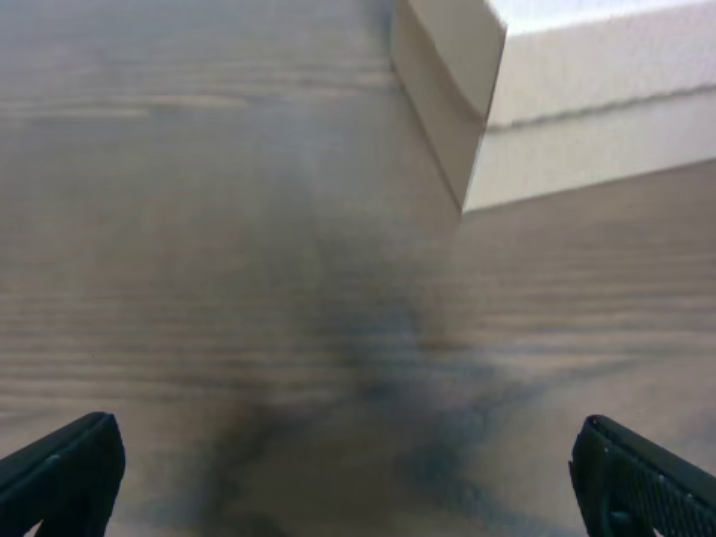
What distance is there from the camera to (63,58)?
0.322 meters

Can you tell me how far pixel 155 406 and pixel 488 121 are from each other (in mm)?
179

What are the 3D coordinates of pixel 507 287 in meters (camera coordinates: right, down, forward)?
(0.069, 0.009, 0.226)

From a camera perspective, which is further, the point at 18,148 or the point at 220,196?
the point at 18,148

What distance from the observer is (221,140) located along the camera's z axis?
0.911ft

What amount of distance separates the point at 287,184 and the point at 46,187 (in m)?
0.135

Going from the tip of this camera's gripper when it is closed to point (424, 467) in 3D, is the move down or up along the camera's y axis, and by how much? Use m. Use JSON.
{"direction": "down", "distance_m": 0.043}

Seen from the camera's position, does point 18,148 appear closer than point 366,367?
No

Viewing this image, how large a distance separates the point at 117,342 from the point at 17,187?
0.405 ft

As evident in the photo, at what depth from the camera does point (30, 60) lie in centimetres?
32.1

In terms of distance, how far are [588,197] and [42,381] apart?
27.4 cm

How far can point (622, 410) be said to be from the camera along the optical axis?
0.197 metres

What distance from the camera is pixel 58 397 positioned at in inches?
7.93

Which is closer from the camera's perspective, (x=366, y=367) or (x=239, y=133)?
(x=366, y=367)

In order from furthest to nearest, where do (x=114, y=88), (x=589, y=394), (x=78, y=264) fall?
(x=114, y=88) → (x=78, y=264) → (x=589, y=394)

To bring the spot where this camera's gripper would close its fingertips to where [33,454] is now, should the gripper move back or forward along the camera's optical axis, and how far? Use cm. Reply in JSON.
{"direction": "back", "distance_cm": 2.1}

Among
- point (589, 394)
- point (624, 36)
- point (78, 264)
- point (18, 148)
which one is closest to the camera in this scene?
point (624, 36)

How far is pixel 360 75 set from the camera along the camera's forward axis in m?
0.305

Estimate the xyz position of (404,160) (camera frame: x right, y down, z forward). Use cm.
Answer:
(2.6, -6.0, 26.8)

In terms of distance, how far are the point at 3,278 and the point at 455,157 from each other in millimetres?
231

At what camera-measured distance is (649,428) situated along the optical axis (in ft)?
0.632

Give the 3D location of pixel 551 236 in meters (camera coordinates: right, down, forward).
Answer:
(0.095, -0.016, 0.241)

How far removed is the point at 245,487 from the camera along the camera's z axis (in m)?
0.183

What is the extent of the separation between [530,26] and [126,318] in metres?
0.203

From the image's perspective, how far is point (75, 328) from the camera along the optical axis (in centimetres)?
21.8

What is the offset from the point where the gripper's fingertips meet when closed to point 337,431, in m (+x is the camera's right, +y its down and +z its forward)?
(-0.004, 0.032, 0.099)

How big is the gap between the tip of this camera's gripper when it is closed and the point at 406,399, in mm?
110
